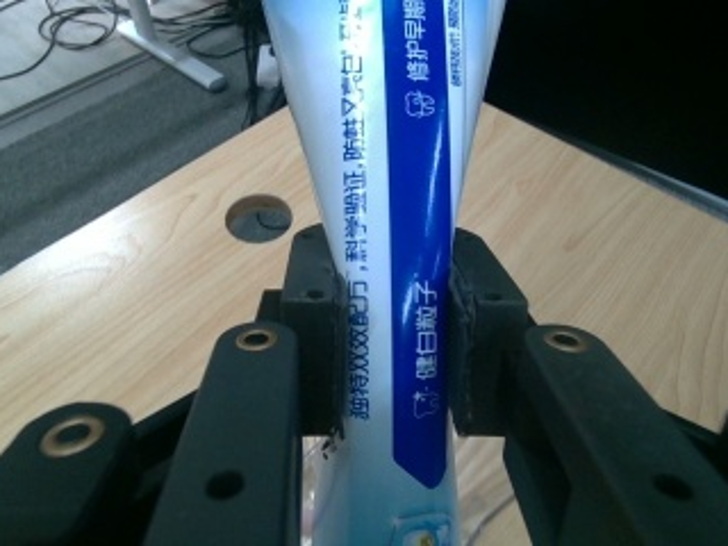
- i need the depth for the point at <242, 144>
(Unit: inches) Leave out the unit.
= 16.1
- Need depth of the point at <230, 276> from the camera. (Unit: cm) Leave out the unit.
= 32.9
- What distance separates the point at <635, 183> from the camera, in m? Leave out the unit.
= 0.416
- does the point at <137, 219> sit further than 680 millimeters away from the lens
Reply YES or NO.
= NO.
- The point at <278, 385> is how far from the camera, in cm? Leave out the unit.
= 6.5
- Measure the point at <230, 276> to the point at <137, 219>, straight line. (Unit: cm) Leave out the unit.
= 8.9
